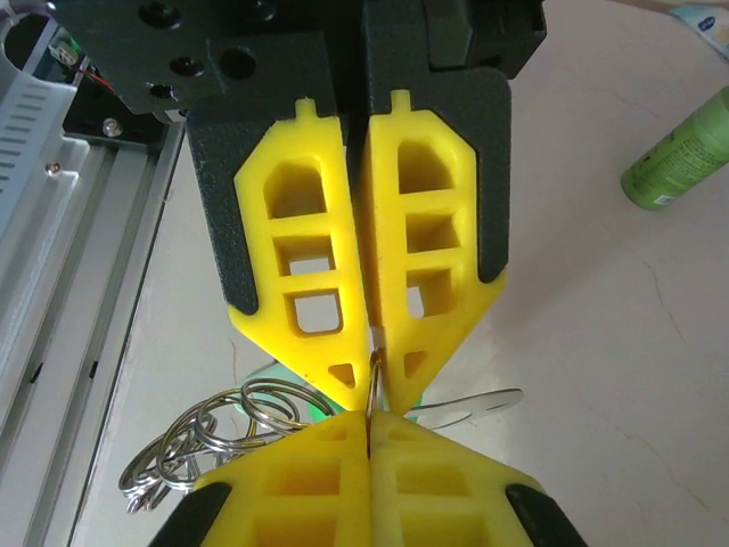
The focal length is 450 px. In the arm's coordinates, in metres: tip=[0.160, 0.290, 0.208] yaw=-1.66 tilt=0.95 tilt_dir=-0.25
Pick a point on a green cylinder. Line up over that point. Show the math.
Green cylinder: at (695, 148)
Spot straight below the gripper: (292, 474)
Offset right in the picture ~ 0.300 m
Offset up in the picture ~ 0.243 m
Picture right, in the arm's axes = (cos(yaw), sin(yaw)) = (cos(-1.66), sin(-1.66)) = (-0.089, -0.996)
Picture up, in the arm's axes = (-sin(yaw), cos(yaw)) = (0.996, -0.089)
Move = offset right * picture right + offset up * picture up = 0.300 * (-0.089, -0.996) + 0.243 * (0.996, -0.089) = (0.215, -0.320) m
New position = tip + move = (0.160, 0.290) + (0.215, -0.320) = (0.375, -0.030) m
Distance to move = sqrt(0.215**2 + (-0.320)**2) = 0.386 m
Lined up to begin with (within 0.02 m)? 0.386 >= 0.02, so no
